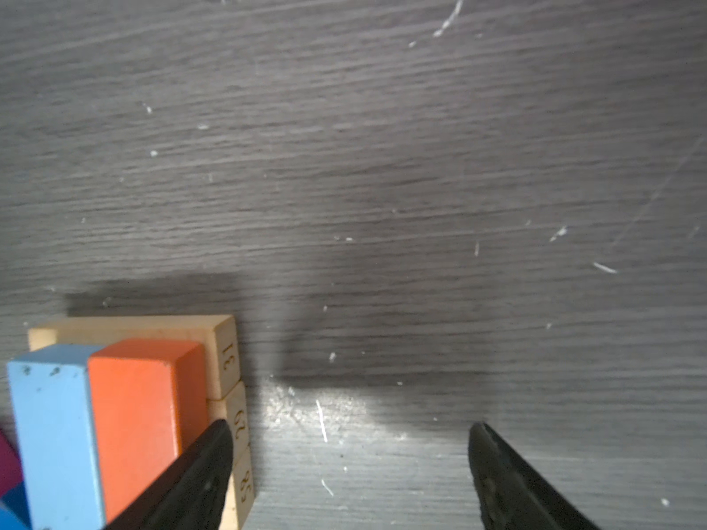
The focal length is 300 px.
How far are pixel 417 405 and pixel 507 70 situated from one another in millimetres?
109

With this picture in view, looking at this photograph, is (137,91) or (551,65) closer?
(551,65)

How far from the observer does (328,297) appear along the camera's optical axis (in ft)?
0.358

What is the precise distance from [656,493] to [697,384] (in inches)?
1.50

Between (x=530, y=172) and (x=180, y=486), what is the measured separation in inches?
5.02

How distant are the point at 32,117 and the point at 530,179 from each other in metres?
0.187

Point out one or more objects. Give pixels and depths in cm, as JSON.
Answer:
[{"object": "tower", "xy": [136, 390], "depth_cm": 9.2}]

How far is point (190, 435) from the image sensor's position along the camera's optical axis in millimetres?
96

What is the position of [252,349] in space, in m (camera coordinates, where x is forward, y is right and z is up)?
(0.116, -0.039, -0.031)

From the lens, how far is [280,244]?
0.358 ft

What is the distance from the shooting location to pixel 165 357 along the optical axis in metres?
0.093

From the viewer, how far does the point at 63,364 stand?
0.095m

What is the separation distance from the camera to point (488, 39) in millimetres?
91

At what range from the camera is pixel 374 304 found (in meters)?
0.107

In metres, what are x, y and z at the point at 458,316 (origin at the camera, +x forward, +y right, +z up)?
(0.103, 0.036, -0.017)

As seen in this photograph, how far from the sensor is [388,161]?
100mm
